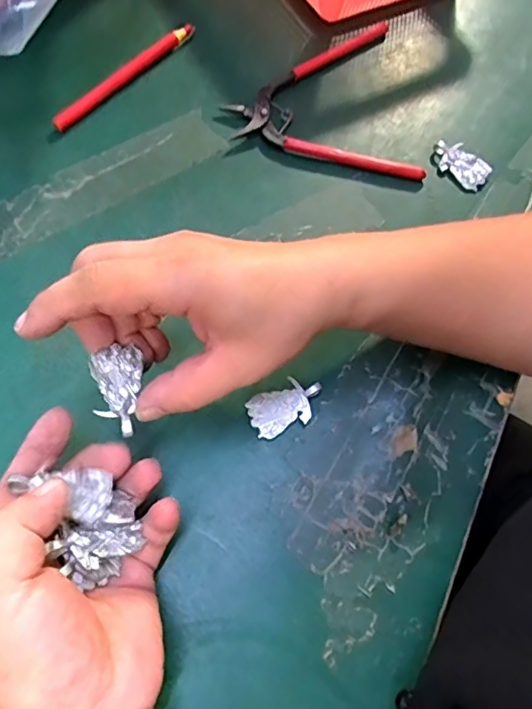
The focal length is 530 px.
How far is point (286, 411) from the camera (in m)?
0.294
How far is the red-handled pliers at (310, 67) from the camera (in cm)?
40.7
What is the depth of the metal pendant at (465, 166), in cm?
38.1
